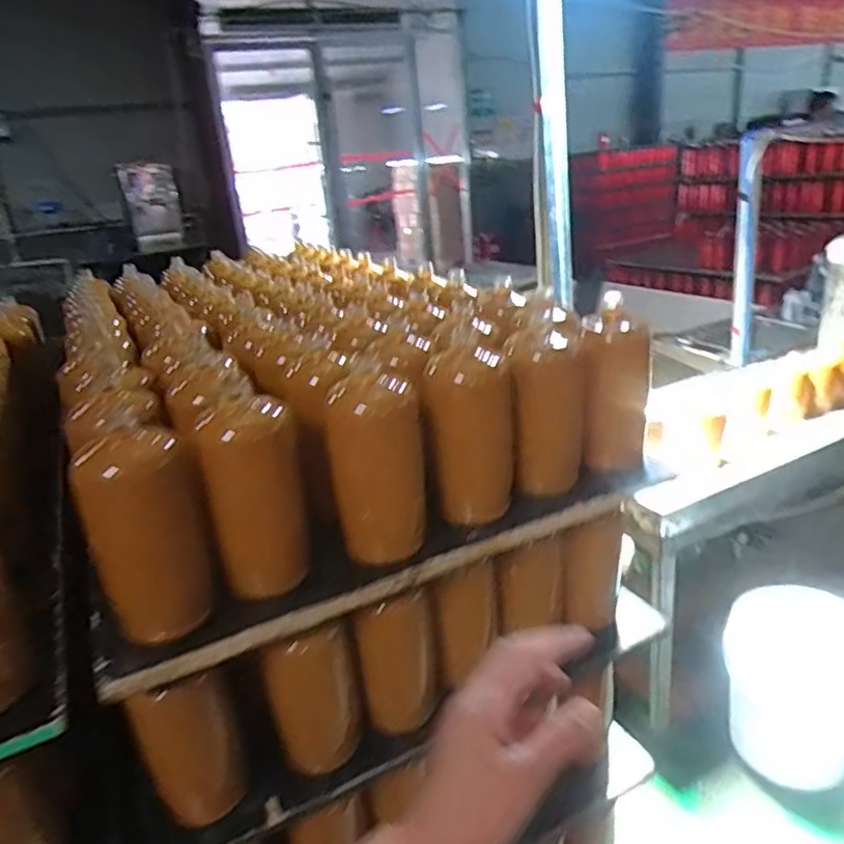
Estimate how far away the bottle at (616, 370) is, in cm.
71.6
